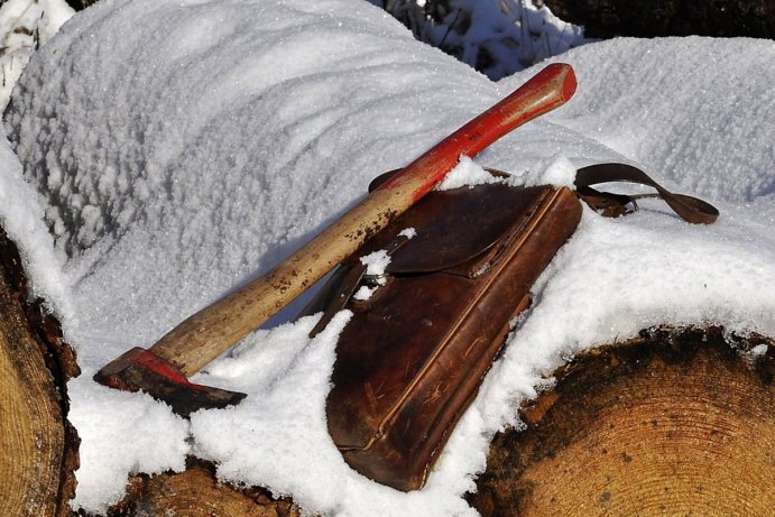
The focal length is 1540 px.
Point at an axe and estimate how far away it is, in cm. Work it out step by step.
Location: (316, 258)
Edge pixels: (125, 389), (569, 66)
Size in pixels = sqrt((569 - 125)^2 + (389 - 66)^2) = 549 px
True size: about 64.0 cm
Distance from the camera = focal length * true size / size in pixels = 1540 * 64.0 / 549 = 179.5 cm
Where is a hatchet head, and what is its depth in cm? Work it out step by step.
Location: (163, 382)
Edge pixels: (105, 365), (238, 403)
Size in pixels = sqrt((238 - 105)^2 + (403 - 365)^2) = 138 px
True size: about 14.5 cm
Distance from the camera = focal length * true size / size in pixels = 1540 * 14.5 / 138 = 161.8 cm
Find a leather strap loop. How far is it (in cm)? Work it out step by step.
Location: (640, 177)
Edge pixels: (577, 173), (718, 214)
Size in pixels = sqrt((718 - 577)^2 + (214 - 173)^2) = 147 px
True size: about 17.8 cm
Distance from the camera = focal length * true size / size in pixels = 1540 * 17.8 / 147 = 186.5 cm
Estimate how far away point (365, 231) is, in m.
1.832
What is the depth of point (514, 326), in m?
1.679
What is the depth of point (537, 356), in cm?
163.8
